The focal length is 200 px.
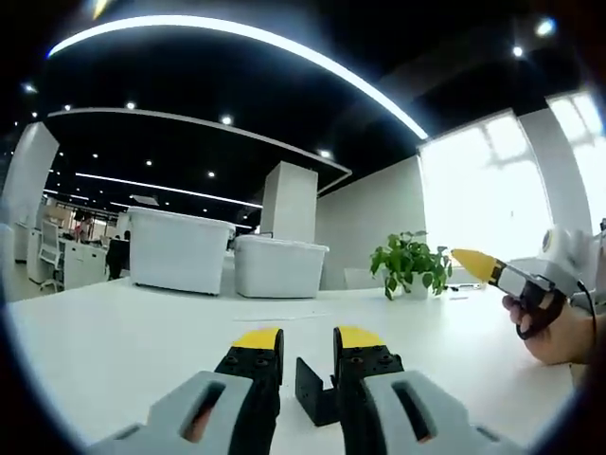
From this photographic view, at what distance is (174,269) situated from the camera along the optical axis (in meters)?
0.584

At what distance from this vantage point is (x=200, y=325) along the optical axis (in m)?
0.323

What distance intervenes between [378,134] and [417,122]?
2.828 feet

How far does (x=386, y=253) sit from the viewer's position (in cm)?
89.1

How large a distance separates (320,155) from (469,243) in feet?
8.968

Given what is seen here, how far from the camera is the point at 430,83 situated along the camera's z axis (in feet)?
5.079

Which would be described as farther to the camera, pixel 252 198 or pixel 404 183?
pixel 252 198

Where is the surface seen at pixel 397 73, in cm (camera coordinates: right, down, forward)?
(99.9, -177.3, 156.4)

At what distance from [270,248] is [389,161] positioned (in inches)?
123.21

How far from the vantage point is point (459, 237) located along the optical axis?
1963mm

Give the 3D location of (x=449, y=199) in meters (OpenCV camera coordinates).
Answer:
(1.867, -0.414, 2.156)

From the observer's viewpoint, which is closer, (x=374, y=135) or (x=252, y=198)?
(x=374, y=135)

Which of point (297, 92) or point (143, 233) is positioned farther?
point (297, 92)

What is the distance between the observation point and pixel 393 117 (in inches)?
92.46

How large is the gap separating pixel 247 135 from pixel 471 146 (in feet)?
10.690

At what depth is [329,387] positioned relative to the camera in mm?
169

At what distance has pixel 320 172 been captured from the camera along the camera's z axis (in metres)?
4.136
